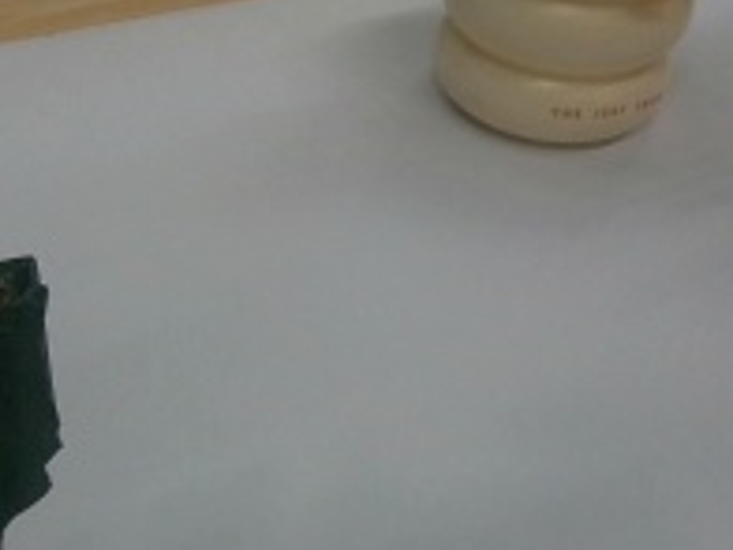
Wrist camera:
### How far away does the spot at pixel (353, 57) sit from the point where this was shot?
38.7cm.

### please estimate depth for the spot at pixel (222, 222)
29.9cm.

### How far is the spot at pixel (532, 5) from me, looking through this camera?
30.0cm.

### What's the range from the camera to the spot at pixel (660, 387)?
25.2cm.

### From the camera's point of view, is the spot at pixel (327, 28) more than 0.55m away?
No.

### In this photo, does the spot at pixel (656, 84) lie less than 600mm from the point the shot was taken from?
Yes.

